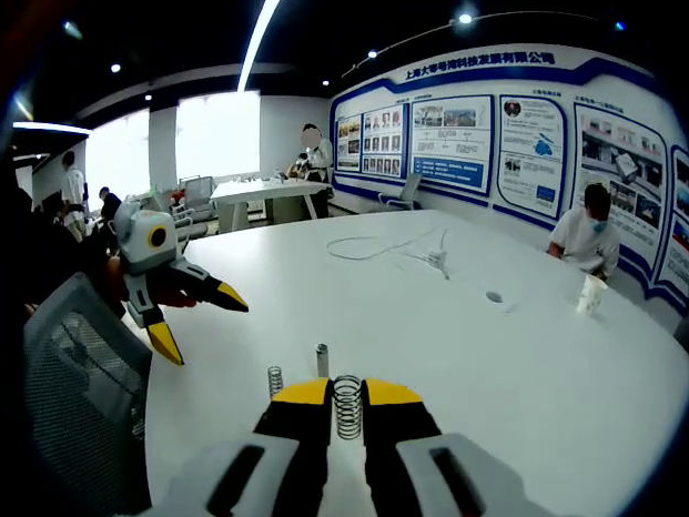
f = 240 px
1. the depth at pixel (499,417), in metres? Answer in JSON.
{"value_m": 0.168}
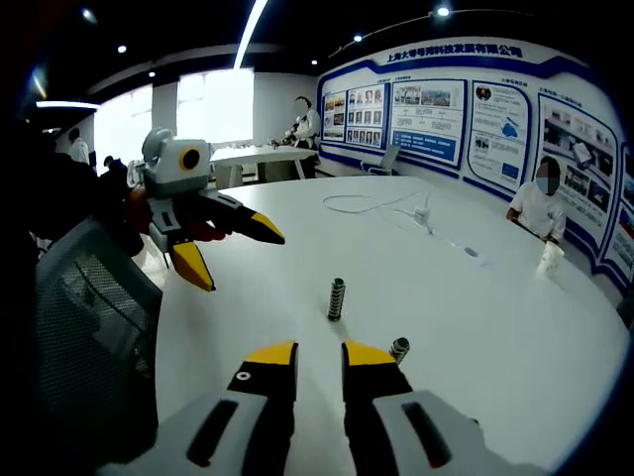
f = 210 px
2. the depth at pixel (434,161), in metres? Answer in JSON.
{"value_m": 2.090}
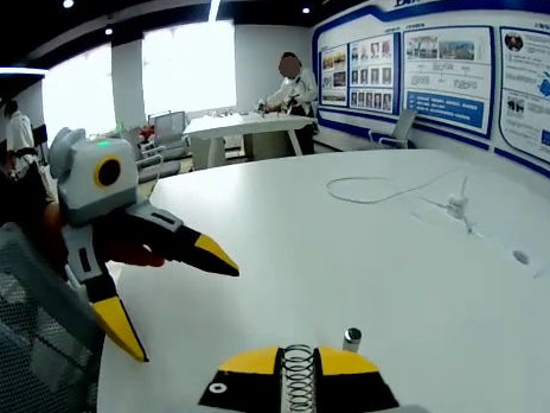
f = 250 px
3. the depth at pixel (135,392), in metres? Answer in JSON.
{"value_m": 0.148}
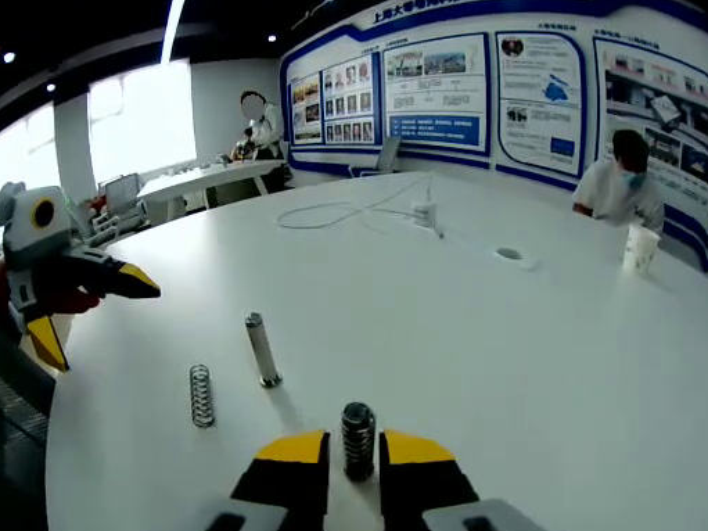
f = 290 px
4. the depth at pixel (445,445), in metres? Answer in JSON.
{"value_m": 0.142}
